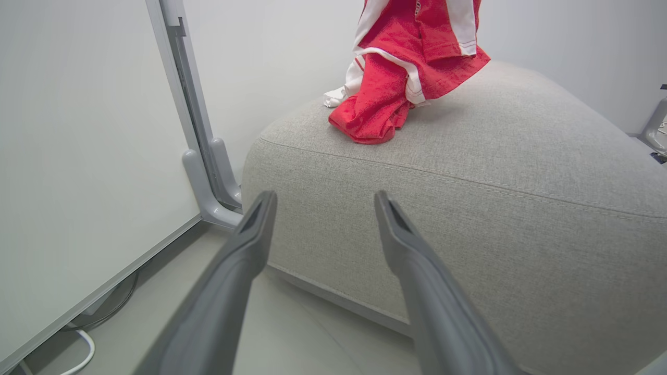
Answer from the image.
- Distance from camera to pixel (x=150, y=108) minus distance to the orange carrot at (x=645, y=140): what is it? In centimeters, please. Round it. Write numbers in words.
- not found
- Need depth of the seat at (x=521, y=172) from the camera. In centimeters, please. Round it. Write numbers in words.
- twenty-five centimetres
